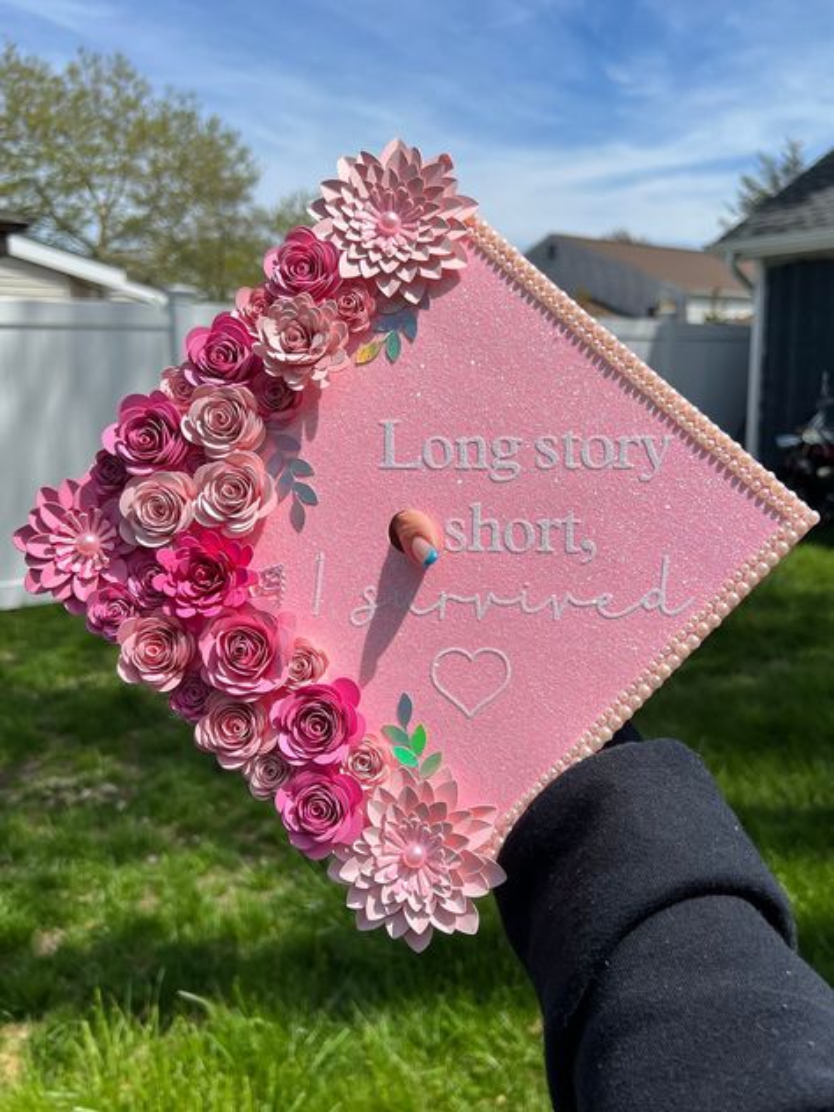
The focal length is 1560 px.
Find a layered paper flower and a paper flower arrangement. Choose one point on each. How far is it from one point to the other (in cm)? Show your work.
Layered paper flower: pixel (417, 859), depth ≈ 72.1 cm
Paper flower arrangement: pixel (204, 556), depth ≈ 74.7 cm
Difference across the image ≈ 17.3 cm
Depth difference = 74.7 - 72.1 = 2.6 cm
Total distance = sqrt(difference across the image^2 + depth difference^2) = sqrt(17.3^2 + 2.6^2) = 17.5 cm
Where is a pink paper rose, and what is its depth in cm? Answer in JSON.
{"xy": [71, 544], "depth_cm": 76.6}
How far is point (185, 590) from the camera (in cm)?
74.4
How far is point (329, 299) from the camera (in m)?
0.77
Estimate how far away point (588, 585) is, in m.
0.73
